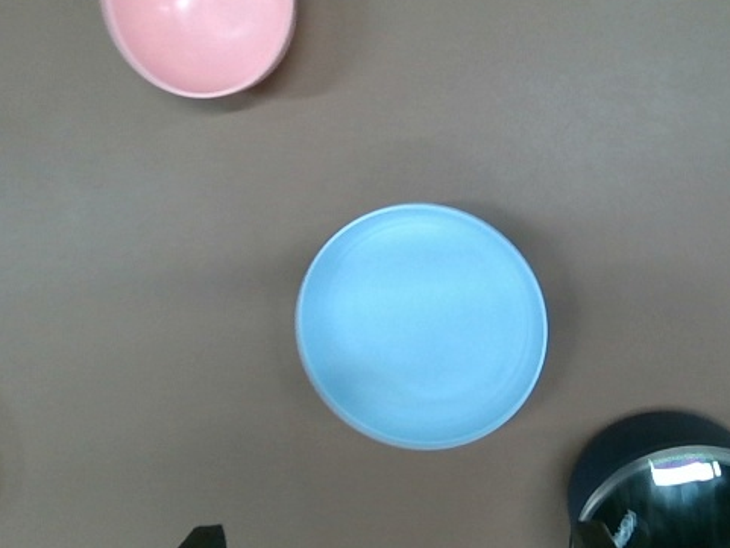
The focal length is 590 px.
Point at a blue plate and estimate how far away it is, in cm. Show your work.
Location: (424, 313)
Edge pixels: (333, 237), (511, 415)
Span in the image = sqrt((511 - 333)**2 + (415 - 237)**2) = 252 px
Actual span ~ 19.7 cm
Depth = focal length * actual span / span in the image = 590 * 19.7 / 252 = 46.1 cm
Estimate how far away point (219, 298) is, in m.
0.503
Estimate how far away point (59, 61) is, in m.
0.476
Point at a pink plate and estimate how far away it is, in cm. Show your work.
Location: (201, 22)
Edge pixels: (108, 25), (292, 25)
Span in the image = 292 - 108 = 184 px
Actual span ~ 13.0 cm
Depth = focal length * actual span / span in the image = 590 * 13.0 / 184 = 41.7 cm
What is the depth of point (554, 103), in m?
0.436
